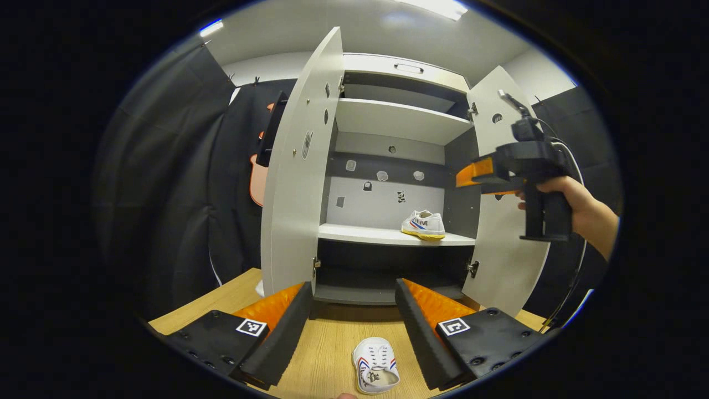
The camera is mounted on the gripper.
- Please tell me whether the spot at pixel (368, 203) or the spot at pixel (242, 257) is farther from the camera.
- The spot at pixel (242, 257), I'd say.
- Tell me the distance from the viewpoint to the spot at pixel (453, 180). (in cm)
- Maybe 64.1 centimetres.
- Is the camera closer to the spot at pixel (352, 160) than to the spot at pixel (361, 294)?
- No.
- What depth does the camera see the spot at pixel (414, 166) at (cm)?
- Approximately 70.4 centimetres.
